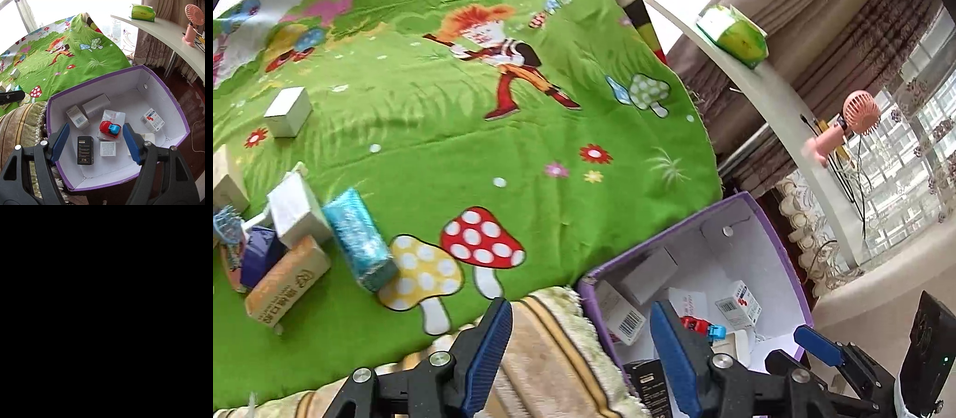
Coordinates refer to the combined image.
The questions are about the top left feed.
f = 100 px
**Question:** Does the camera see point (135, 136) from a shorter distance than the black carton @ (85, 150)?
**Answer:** yep

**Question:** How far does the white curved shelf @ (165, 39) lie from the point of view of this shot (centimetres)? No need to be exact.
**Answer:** about 21 centimetres

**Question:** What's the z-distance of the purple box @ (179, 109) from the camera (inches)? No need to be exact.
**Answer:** about 7 inches

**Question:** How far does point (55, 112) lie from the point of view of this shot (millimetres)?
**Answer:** about 253 millimetres

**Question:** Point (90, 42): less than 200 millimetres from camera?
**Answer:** nope

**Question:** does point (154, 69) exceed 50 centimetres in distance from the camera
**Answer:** yep

